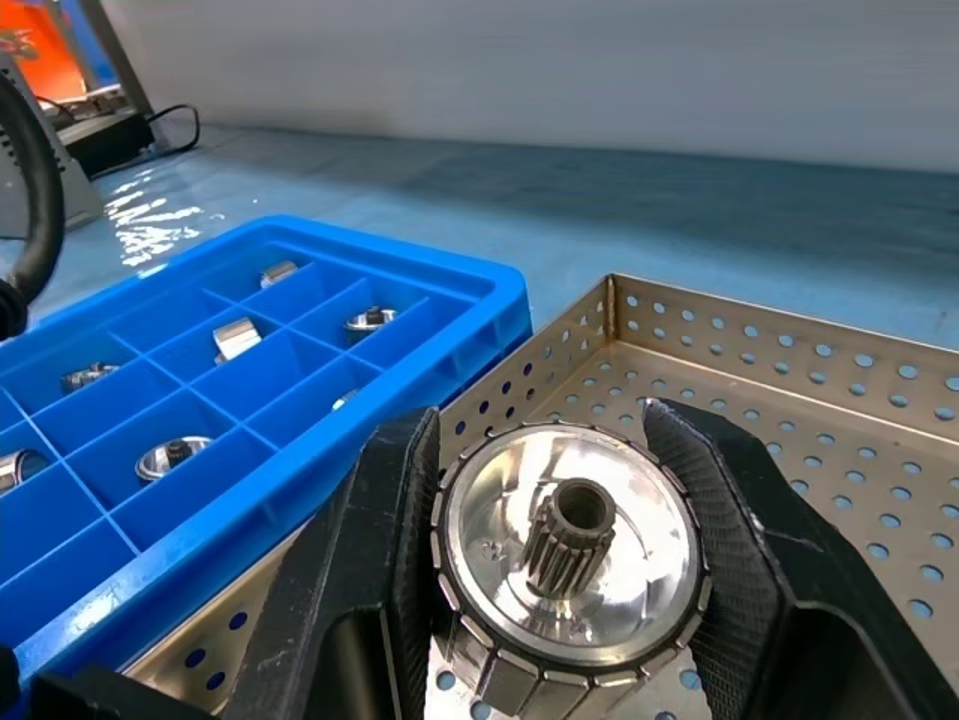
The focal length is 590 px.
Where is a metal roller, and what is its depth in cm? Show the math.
Pixel: (570, 545)
Opposite edges: (438, 580), (703, 562)
Size in pixels = sqrt((703 - 438)^2 + (580 - 562)^2) = 266 px
True size: about 3.4 cm
Depth = focal length * true size / size in pixels = 590 * 3.4 / 266 = 7.5 cm
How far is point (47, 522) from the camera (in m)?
0.239
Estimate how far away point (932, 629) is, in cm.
17.0
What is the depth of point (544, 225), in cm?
44.0
